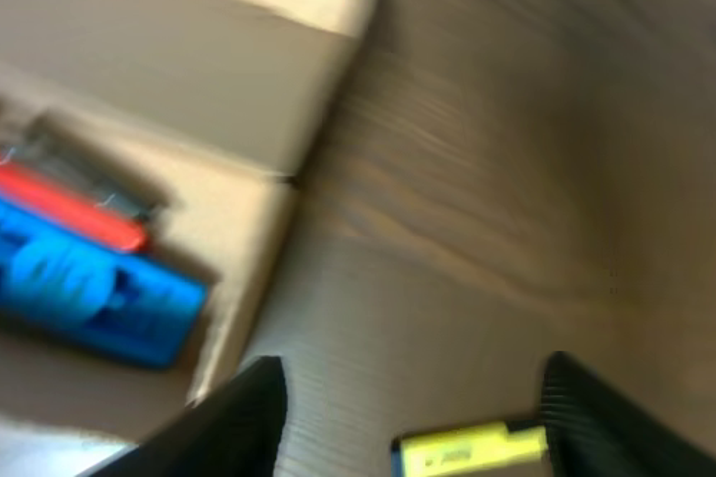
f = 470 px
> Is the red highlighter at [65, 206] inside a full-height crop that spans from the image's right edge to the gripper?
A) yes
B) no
B
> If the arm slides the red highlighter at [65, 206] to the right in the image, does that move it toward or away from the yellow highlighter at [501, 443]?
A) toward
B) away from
A
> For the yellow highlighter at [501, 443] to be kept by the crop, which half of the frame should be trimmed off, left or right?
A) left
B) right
A
